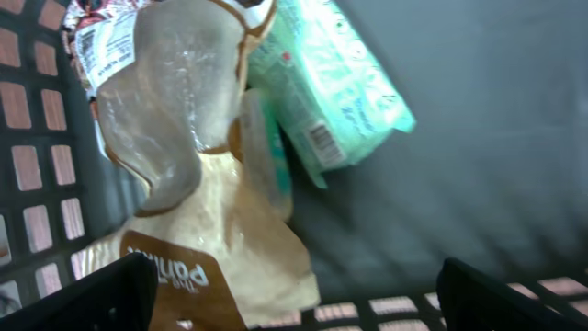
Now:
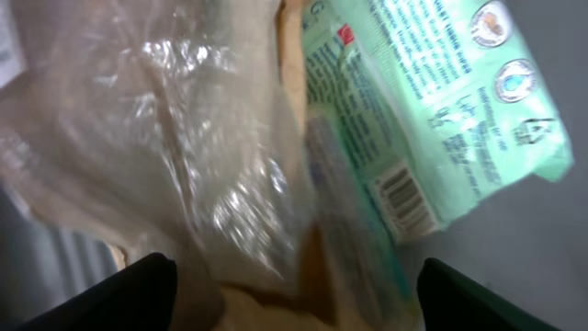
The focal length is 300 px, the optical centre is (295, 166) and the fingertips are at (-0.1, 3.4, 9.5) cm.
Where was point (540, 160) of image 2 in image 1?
[395, 118]
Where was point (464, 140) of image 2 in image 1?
[351, 107]
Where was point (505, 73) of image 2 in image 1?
[367, 73]
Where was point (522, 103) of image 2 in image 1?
[378, 87]
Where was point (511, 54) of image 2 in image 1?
[369, 64]
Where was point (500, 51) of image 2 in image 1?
[363, 62]
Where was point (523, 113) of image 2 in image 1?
[379, 93]
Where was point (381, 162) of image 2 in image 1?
[309, 119]
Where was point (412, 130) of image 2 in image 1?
[324, 103]
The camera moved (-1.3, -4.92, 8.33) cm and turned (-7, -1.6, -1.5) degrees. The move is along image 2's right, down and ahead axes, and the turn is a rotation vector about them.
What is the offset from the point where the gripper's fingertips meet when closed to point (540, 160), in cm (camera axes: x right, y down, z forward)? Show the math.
In image 1: (395, 118)
Lens distortion: small
Without the rotation = (395, 118) rotated by (7, 1.6, 1.5) degrees = (409, 82)
Disparity in x = 409 - 540 = -131 px
Pixels from centre = 409 - 295 = 114 px
Depth = (focal length × move right - pixels from centre × move ahead) / disparity = (300 × (-1.3) - 114 × 8.33) / (-131) = (-390 - 949.62) / (-131) = -1339.62 / (-131) = 10.2 cm
Right of the camera ≈ 8.5 cm
Down from the camera ≈ -0.2 cm
Offset = (right, down, depth) - fingertips = (8.5, -0.2, 10.2) - (-0.1, 3.4, 9.5) = (8.6, -3.6, 0.7) cm
Between the fingers? no
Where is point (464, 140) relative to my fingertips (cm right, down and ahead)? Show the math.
In image 1: (351, 107)
Lens distortion: small
Without the rotation = (351, 107) rotated by (7, 1.6, 1.5) degrees = (364, 69)
Disparity in x = 364 - 464 = -100 px
Pixels from centre = 364 - 295 = 69 px
Depth = (focal length × move right - pixels from centre × move ahead) / disparity = (300 × (-1.3) - 69 × 8.33) / (-100) = (-390 - 574.77) / (-100) = -964.77 / (-100) = 9.6 cm
Right of the camera = (x - centre x) × depth / focal length = (464 - 295) × 9.6 / 300 = 5.4 cm
Down from the camera = (y - centre y) × depth / focal length = (140 - 166) × 9.6 / 300 = -0.8 cm
Offset = (right, down, depth) - fingertips = (5.4, -0.8, 9.6) - (-0.1, 3.4, 9.5) = (5.5, -4.2, 0.1) cm
Between the fingers? no
